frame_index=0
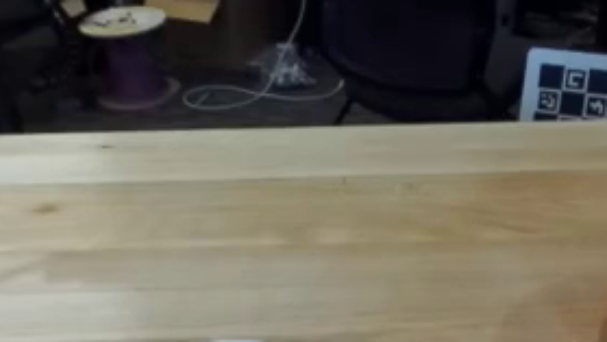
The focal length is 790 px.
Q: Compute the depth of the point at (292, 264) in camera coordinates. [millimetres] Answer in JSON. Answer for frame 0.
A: {"estimate_mm": 504}
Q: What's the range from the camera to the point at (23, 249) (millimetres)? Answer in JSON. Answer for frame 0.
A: {"estimate_mm": 549}
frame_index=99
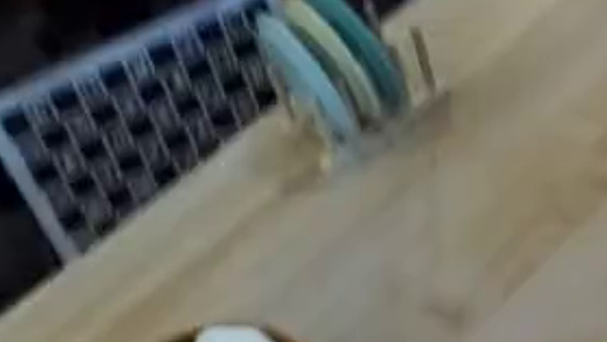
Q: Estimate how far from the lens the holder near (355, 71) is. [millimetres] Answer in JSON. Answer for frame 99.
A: {"estimate_mm": 602}
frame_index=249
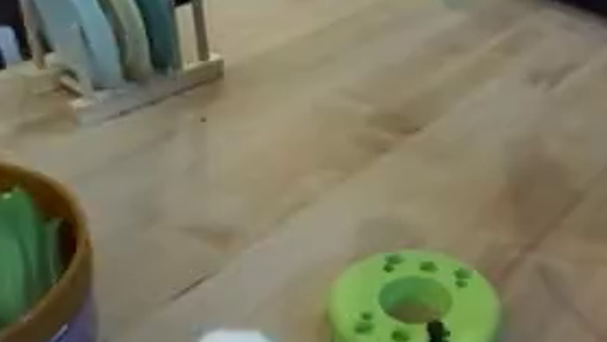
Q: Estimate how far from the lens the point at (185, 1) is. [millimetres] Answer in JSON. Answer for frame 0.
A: {"estimate_mm": 3141}
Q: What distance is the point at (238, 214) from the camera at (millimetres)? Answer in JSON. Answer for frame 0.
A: {"estimate_mm": 564}
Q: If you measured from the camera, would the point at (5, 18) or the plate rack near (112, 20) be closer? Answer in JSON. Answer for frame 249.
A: {"estimate": "plate rack near (112, 20)"}
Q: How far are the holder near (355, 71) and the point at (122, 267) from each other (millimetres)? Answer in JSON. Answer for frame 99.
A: {"estimate_mm": 240}
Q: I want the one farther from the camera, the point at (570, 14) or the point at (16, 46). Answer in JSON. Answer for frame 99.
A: {"estimate": "point at (16, 46)"}
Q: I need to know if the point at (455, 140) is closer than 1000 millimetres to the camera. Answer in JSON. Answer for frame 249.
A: {"estimate": true}
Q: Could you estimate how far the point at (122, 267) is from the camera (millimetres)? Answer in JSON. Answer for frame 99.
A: {"estimate_mm": 646}
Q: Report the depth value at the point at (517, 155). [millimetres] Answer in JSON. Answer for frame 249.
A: {"estimate_mm": 562}
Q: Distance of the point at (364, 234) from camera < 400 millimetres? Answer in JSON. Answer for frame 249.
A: {"estimate": false}
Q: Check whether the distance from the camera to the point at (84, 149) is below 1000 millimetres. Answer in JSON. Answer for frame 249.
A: {"estimate": true}
